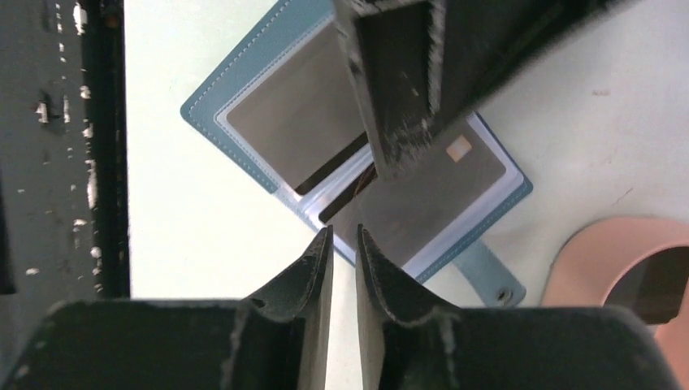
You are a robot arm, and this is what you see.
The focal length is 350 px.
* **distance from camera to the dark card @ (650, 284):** 21.9 centimeters
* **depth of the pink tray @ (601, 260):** 18.2 centimeters
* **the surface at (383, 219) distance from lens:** 18.4 centimeters
